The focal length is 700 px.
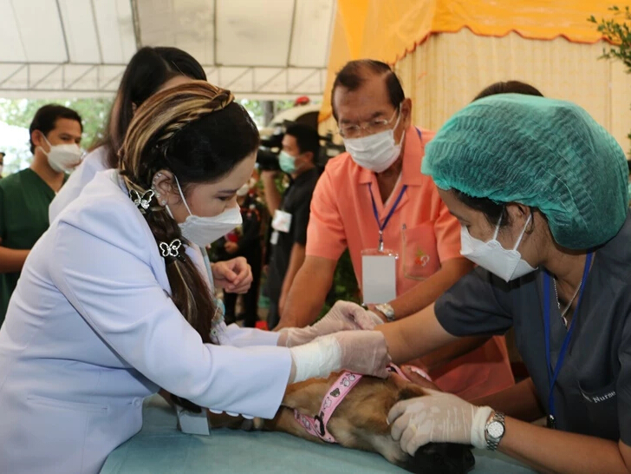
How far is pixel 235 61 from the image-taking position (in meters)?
11.1

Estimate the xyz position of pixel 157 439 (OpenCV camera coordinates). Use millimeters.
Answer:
(-361, 461, 1591)

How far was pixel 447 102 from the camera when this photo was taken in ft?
16.6

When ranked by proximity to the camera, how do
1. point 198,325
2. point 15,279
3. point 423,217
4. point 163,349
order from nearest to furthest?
point 163,349
point 198,325
point 423,217
point 15,279

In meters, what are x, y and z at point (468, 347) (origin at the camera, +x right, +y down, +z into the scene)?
(0.48, 0.35, 2.21)

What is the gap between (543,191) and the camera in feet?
4.36

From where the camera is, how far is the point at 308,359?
1.47 m

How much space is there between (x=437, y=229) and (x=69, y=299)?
1469 mm

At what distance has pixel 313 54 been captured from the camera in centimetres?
1119

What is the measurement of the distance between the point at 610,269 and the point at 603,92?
4.53 m

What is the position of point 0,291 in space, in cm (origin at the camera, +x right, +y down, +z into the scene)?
(-146, 25, 324)

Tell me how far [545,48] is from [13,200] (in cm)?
385

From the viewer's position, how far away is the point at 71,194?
2.30 metres

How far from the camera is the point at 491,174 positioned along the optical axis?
4.46ft

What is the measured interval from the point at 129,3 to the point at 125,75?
8.56 metres

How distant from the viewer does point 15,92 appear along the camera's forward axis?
1050 centimetres

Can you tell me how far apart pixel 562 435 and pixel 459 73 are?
12.9ft

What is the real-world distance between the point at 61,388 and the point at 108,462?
0.18m

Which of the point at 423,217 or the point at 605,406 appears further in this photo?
the point at 423,217

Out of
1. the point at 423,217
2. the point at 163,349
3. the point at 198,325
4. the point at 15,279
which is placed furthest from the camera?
the point at 15,279

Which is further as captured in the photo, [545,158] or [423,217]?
[423,217]

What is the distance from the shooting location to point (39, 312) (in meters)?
1.38

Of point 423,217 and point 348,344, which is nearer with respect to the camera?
point 348,344
